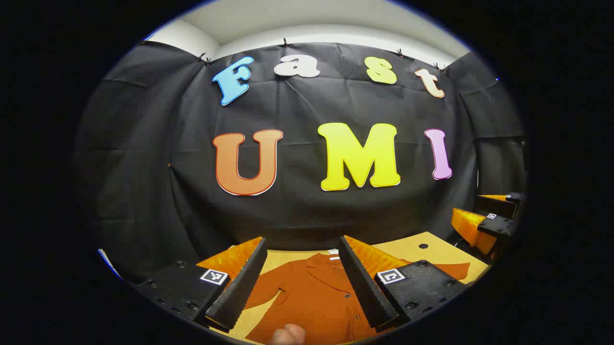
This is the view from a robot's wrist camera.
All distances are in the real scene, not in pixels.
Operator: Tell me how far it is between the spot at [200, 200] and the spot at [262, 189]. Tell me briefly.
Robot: Somewhere around 31.5 centimeters.
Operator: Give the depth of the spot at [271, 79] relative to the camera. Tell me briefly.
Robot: Approximately 50.6 centimeters.
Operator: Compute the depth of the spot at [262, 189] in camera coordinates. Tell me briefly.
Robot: The spot at [262, 189] sits about 55.6 centimeters away.
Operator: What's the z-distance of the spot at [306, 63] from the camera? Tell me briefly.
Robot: Maybe 49.4 centimeters.
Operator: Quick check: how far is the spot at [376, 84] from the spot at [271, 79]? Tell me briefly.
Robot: Close to 46.3 centimeters.
